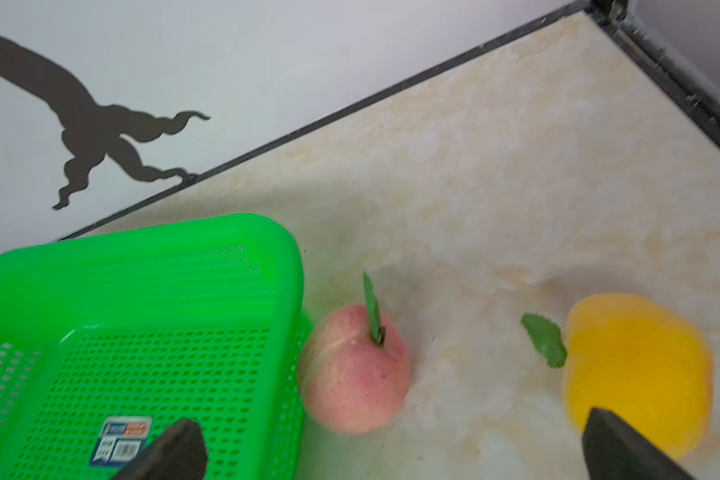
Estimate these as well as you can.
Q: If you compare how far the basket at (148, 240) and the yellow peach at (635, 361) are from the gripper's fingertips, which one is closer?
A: the yellow peach
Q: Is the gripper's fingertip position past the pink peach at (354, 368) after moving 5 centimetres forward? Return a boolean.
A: false
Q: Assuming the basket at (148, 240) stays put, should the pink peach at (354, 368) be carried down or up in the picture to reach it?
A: up
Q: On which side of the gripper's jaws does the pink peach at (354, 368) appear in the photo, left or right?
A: left
